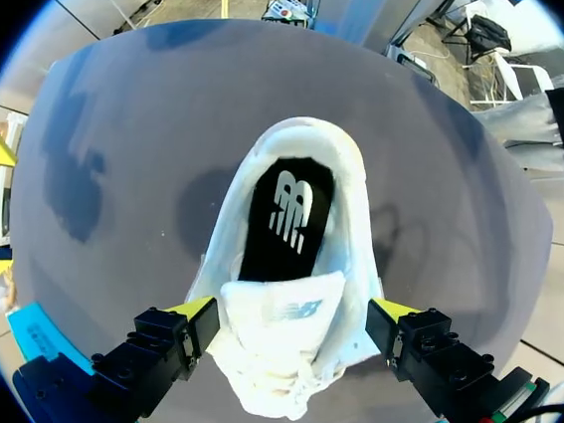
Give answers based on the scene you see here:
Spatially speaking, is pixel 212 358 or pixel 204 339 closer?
pixel 204 339

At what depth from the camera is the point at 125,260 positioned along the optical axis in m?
0.201

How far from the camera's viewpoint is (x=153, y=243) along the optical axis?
0.201 meters

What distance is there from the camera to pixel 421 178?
20.2 centimetres

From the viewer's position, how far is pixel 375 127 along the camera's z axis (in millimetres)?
201

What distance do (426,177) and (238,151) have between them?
21.2 centimetres

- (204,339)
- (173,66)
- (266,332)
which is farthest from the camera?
(173,66)

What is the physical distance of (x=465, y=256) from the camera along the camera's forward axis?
0.665 feet

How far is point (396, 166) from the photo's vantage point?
202 millimetres

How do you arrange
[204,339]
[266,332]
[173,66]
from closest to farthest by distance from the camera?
[204,339] < [266,332] < [173,66]

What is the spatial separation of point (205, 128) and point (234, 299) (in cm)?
17.6

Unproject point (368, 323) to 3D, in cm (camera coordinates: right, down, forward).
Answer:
(4.4, 5.8, 9.0)

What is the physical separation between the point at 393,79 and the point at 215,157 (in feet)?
0.774

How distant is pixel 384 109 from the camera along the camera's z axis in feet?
0.660

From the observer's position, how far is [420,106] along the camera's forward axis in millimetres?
201

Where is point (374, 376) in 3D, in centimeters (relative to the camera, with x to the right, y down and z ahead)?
(12.5, 22.8, 20.3)

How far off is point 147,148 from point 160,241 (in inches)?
4.22

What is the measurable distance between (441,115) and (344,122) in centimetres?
15.1

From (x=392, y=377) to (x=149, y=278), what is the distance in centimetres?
35.6

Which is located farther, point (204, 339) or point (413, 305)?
point (413, 305)

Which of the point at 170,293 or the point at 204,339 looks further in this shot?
the point at 170,293

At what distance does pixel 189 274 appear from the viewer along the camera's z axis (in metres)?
0.202

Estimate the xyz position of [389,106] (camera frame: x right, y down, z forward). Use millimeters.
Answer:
(123, -124, 201)
